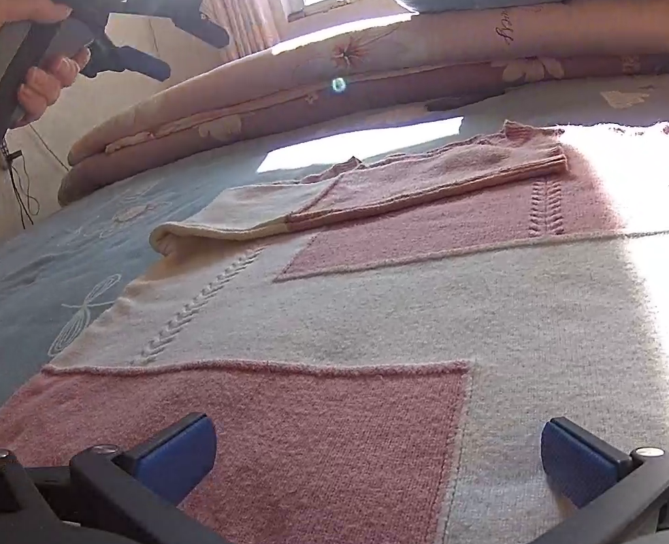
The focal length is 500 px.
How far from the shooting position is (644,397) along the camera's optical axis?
0.491ft

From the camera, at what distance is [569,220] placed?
0.284m

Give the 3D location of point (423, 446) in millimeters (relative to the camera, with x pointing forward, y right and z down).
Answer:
(168, 31, 61)

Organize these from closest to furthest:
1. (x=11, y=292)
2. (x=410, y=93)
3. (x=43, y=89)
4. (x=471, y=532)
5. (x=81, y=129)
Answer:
(x=471, y=532)
(x=43, y=89)
(x=11, y=292)
(x=410, y=93)
(x=81, y=129)

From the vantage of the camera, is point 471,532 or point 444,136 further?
point 444,136

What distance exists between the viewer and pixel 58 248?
74.4 cm

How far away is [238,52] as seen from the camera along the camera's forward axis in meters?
2.653

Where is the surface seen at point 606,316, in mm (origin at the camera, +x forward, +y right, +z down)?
(198, 117, 19)

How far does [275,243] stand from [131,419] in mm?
216

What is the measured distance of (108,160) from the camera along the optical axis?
1.397m

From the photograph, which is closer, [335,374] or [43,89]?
[335,374]

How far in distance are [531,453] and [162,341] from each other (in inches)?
9.32

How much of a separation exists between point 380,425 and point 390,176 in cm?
33.5

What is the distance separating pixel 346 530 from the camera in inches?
5.71

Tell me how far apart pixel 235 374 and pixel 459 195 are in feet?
0.763

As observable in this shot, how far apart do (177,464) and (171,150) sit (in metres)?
1.313

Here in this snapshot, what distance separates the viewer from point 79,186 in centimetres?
147.2

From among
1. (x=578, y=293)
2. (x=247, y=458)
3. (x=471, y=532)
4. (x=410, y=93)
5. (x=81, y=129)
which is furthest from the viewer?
(x=81, y=129)

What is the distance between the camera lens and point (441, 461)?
6.26 inches

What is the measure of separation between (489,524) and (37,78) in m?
0.334

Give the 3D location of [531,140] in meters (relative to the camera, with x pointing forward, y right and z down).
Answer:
(0.469, 0.193, -0.134)

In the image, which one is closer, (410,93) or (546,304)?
(546,304)

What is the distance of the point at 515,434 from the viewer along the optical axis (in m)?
0.158
